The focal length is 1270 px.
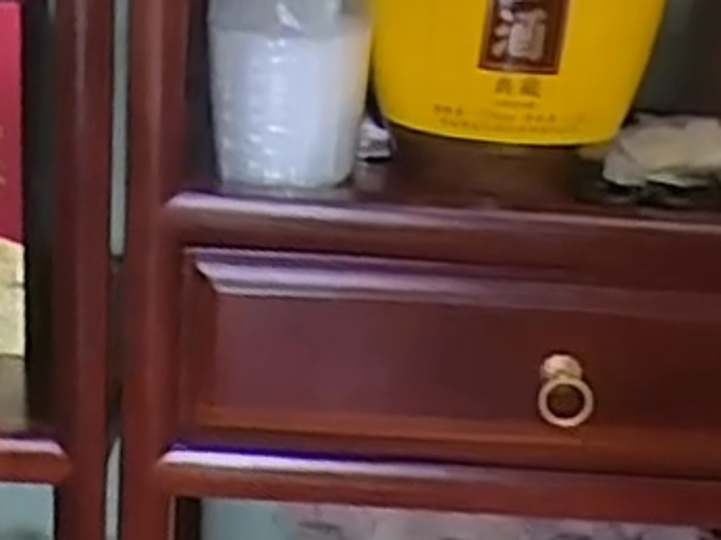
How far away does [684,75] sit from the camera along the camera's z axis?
0.89m

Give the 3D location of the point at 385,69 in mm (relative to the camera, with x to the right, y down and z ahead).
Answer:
(15, -118, 748)

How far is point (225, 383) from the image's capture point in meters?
0.72

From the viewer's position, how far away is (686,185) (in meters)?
0.76

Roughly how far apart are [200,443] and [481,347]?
0.17m

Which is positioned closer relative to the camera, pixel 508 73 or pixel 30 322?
pixel 508 73

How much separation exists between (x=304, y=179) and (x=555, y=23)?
0.539 feet

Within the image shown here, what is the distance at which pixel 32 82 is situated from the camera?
2.552ft

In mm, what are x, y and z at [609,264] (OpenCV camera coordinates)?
(134, -3, 700)

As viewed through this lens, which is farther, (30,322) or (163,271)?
(30,322)

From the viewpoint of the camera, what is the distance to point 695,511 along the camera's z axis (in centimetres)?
75.7

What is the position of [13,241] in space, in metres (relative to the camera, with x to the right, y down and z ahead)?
(-0.228, -0.018, 0.826)

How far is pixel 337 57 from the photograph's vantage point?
0.71m

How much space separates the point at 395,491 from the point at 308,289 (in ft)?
0.45

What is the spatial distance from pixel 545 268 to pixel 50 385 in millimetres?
303

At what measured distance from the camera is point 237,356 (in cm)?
72.1

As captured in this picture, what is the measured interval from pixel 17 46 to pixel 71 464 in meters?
0.26

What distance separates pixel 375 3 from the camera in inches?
29.07

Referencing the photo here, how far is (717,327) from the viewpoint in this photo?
71.2 cm

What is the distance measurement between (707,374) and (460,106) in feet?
0.66

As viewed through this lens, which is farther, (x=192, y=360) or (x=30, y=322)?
(x=30, y=322)
